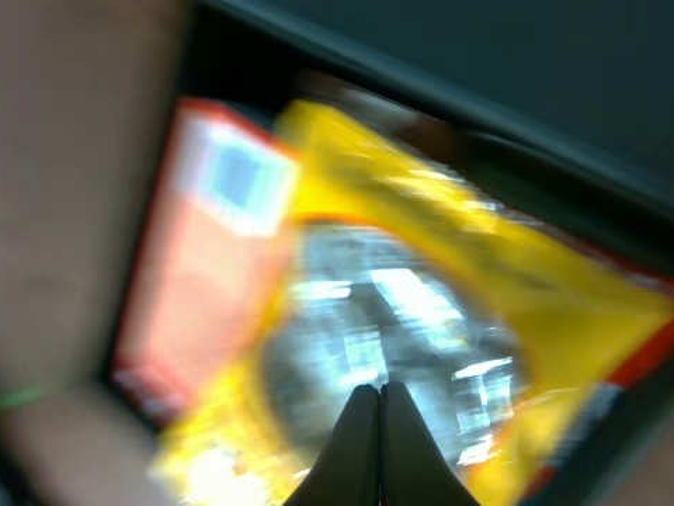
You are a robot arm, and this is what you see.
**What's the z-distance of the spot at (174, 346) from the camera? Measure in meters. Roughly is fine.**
Roughly 0.31 meters.

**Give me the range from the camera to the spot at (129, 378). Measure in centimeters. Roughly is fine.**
Roughly 33 centimeters.

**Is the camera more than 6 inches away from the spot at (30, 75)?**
Yes.

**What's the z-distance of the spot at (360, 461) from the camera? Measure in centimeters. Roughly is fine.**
Roughly 6 centimeters.

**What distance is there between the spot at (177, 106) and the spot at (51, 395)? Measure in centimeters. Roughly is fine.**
Roughly 27 centimeters.

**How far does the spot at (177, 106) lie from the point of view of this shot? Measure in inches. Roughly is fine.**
Roughly 11 inches.

